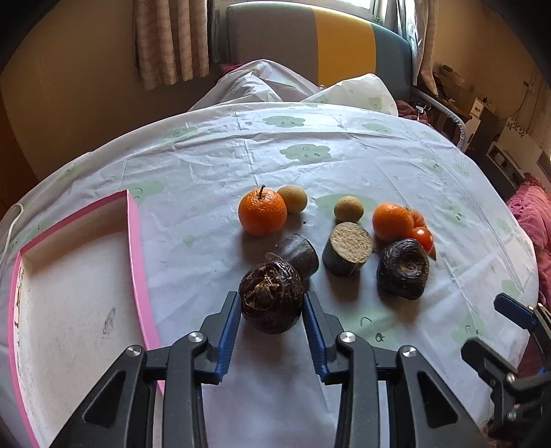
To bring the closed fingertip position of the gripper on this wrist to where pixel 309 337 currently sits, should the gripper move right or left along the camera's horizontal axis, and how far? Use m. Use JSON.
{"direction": "right", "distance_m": 0.019}

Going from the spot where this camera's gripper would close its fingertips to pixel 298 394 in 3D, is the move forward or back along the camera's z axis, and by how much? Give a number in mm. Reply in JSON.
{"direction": "back", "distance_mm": 24}

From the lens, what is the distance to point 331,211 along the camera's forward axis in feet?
0.640

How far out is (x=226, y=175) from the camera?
21.7 cm

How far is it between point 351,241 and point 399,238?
0.051 m

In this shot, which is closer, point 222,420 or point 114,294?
point 222,420

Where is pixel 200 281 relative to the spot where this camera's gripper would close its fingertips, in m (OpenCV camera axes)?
(-0.052, -0.004, 0.019)

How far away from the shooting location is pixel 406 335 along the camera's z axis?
0.414 ft

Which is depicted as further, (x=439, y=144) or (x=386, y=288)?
(x=439, y=144)

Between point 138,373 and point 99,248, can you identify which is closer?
point 138,373

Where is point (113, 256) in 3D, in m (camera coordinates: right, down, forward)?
(-0.141, 0.014, 0.151)

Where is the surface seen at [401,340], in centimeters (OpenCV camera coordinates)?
(9.8, 7.5, 12.4)

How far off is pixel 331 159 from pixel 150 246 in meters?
0.225

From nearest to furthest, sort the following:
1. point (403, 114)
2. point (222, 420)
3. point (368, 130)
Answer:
point (222, 420) → point (368, 130) → point (403, 114)

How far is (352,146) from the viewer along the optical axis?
0.874ft

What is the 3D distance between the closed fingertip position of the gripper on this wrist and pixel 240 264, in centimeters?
4.1

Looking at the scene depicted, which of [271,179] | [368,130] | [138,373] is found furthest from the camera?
[368,130]

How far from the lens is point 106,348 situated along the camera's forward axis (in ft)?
0.350

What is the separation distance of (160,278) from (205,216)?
69mm

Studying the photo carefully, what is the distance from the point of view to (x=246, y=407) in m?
0.100

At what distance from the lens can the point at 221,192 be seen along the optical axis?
0.663 feet

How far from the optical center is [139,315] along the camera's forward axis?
100 millimetres

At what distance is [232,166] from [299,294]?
0.171 m

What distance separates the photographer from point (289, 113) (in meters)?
0.314

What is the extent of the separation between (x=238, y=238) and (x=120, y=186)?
0.171m

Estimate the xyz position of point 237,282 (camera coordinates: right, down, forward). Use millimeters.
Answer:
(-24, 30, 151)

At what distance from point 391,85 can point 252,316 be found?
4.596 ft
